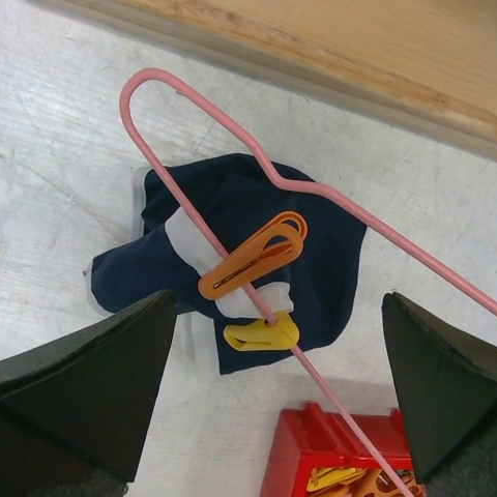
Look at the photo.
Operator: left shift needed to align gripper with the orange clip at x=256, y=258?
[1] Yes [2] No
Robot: 1
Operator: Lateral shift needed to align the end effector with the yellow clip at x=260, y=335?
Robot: Left: 1.3 cm
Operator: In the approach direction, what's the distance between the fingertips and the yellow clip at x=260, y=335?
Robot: 1.9 cm
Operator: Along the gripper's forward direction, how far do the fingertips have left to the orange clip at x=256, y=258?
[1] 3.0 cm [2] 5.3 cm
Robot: 1
